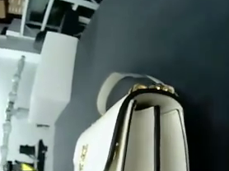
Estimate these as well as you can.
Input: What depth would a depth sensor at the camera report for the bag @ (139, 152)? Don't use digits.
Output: twelve centimetres
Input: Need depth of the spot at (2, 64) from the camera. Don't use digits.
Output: three hundred two centimetres
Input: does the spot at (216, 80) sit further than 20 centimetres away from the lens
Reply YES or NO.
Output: NO
